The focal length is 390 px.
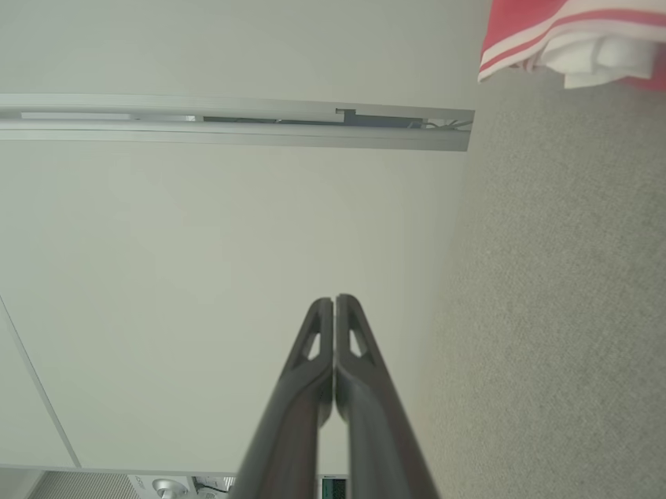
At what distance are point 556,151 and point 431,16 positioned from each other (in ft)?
1.604

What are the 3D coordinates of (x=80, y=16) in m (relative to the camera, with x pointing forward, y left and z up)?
(0.614, 0.395, 0.366)

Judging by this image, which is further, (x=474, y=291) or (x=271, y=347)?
(x=271, y=347)

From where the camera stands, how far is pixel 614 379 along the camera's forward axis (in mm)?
173

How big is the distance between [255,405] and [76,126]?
0.734m

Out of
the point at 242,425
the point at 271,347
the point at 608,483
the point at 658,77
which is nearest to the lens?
the point at 658,77

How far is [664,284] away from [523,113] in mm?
168

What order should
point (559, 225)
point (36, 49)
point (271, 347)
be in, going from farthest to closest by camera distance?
point (271, 347) > point (36, 49) > point (559, 225)

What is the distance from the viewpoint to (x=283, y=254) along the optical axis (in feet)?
2.639

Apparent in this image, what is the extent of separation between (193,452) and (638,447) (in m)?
1.159

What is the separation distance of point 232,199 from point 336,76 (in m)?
0.290

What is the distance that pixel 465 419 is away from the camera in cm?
34.5

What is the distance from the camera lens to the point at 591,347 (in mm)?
189

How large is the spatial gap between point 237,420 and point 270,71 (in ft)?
2.791

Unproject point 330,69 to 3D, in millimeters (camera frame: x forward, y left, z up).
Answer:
(653, 5, 294)

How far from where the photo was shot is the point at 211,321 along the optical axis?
873 mm

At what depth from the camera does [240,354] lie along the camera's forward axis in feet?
3.006

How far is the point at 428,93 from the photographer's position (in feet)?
2.198

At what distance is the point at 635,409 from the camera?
0.161 meters

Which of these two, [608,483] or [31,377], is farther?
[31,377]

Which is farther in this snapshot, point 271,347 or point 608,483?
point 271,347

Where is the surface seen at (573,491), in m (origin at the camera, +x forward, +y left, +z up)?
(0.194, -0.127, -0.128)

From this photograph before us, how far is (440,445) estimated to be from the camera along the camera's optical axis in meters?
0.415
